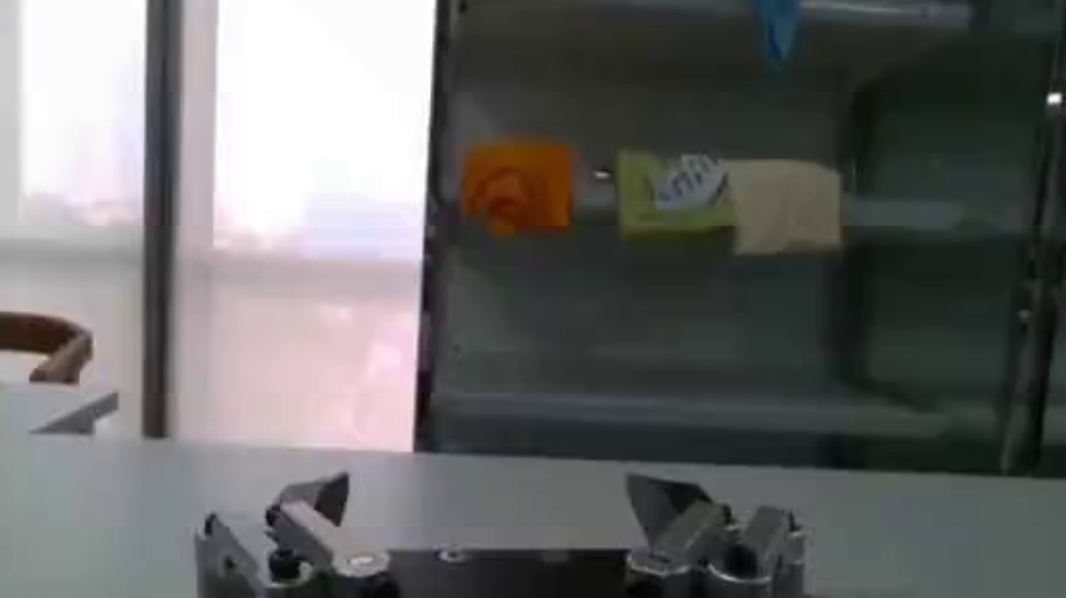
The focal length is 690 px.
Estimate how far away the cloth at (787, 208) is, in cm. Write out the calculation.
True size ≈ 18.6 cm
Edge pixels: (734, 208), (839, 208)
Size in pixels = 839 − 734 = 105 px
Distance = focal length × true size ÷ size in pixels = 690 × 18.6 ÷ 105 = 122.2 cm
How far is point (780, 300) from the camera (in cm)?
155.7
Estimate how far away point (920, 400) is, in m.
1.300
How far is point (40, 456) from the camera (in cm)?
57.2
